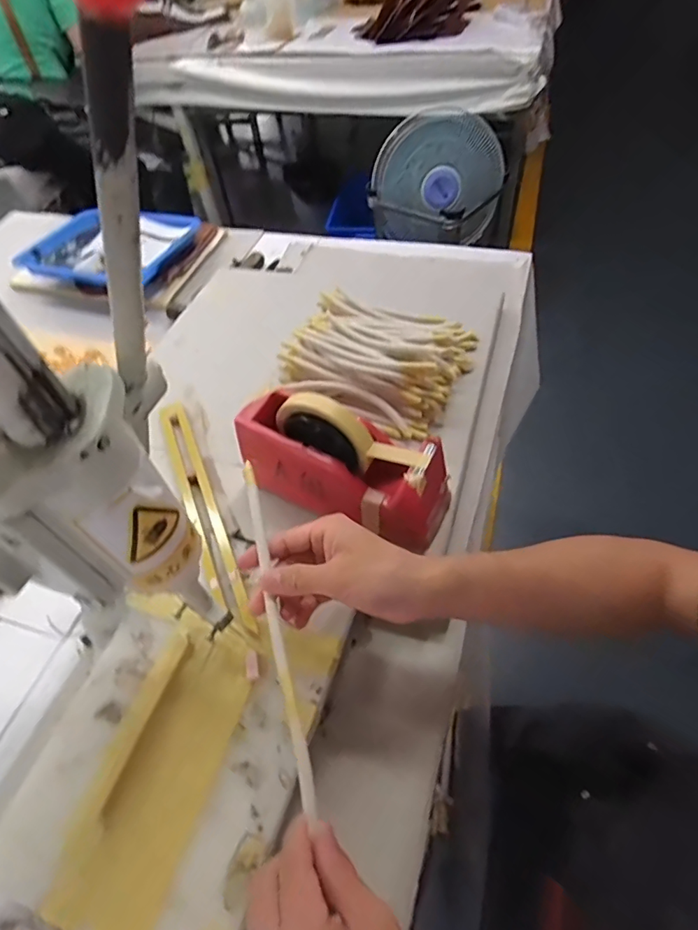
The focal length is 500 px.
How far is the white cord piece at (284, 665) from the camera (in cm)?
37.8
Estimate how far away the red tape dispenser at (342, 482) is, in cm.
47.5
